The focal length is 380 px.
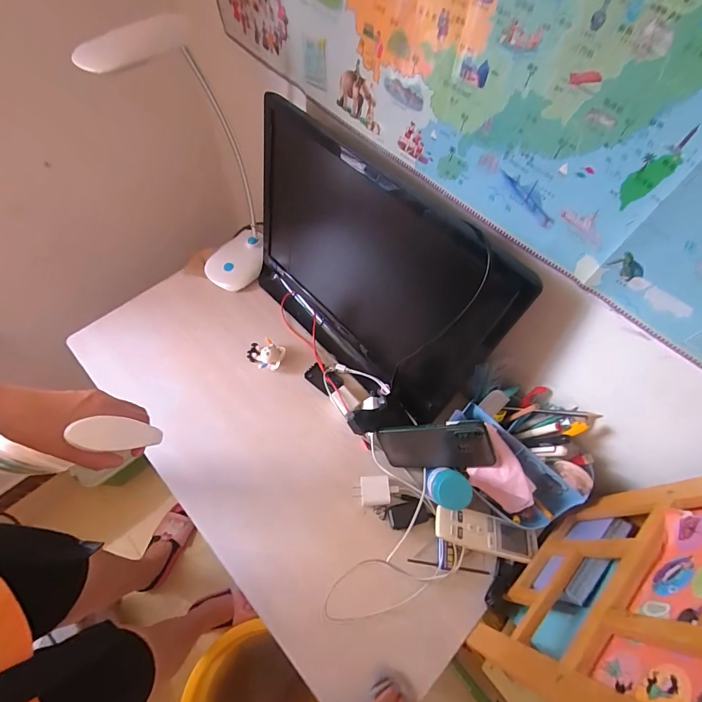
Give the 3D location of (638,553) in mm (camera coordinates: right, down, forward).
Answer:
(286, 202, 375)

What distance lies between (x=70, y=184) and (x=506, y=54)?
72.7 cm

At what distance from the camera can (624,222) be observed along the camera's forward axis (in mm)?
319

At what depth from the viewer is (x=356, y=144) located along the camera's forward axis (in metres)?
0.476

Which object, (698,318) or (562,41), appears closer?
(562,41)

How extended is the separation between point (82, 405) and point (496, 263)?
44.5 cm

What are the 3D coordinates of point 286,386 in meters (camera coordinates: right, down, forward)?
(-0.113, 0.062, 0.662)

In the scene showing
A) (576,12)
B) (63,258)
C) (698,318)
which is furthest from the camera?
(63,258)

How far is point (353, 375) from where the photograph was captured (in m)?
0.666

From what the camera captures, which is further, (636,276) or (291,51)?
(291,51)

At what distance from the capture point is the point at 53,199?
0.683m

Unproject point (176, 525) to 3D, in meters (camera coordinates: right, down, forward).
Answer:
(-0.520, 0.520, 1.123)

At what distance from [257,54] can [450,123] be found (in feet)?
1.040

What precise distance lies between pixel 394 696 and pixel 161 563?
832 millimetres

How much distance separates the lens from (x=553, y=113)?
312 mm

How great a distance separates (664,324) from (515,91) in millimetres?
247

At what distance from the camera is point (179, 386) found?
2.161 feet

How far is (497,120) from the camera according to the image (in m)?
0.345

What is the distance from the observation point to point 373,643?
19.37 inches

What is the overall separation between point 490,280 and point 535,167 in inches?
4.51

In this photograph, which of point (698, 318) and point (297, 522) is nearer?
point (698, 318)

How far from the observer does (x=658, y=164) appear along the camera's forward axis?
0.921 ft

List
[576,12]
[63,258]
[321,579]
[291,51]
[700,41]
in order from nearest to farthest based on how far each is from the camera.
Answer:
[700,41]
[576,12]
[291,51]
[321,579]
[63,258]
